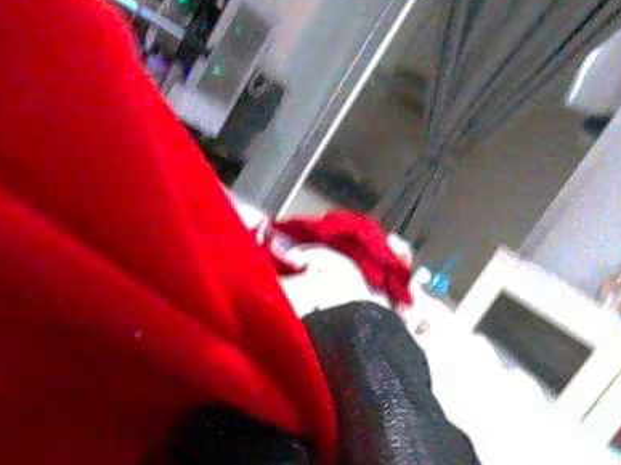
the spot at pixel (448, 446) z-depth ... 6.3 centimeters
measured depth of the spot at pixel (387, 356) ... 7.4 centimeters
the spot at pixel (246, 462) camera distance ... 6.0 centimeters
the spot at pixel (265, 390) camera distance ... 6.2 centimeters
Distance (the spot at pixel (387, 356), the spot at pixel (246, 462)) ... 2.2 centimeters
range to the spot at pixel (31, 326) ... 5.7 centimeters
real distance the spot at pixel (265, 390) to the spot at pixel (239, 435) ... 0.5 centimeters
